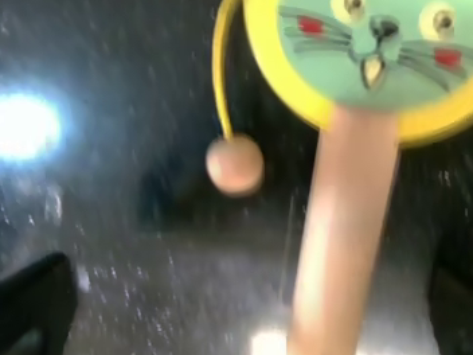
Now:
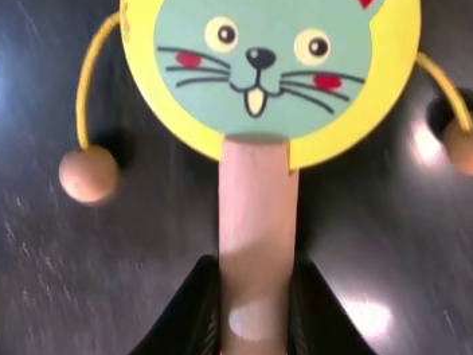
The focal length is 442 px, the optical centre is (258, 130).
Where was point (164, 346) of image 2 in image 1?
on the gripper
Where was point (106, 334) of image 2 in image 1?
out of view
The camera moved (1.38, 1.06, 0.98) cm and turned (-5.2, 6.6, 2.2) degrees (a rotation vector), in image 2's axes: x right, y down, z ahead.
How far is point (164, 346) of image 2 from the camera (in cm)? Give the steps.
Match in image 1: it moves with the camera, so can't triangulate
Depth by eye: about 6.4 cm
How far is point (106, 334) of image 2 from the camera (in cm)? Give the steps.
Match in image 1: out of view, so can't triangulate
Depth by eye: about 11.3 cm
